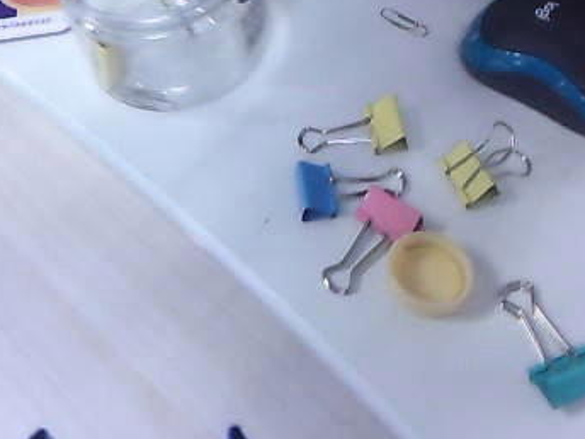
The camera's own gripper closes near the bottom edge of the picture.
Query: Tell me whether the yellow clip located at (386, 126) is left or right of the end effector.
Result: right
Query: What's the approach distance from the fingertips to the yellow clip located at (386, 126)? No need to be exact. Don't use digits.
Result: twenty-five centimetres
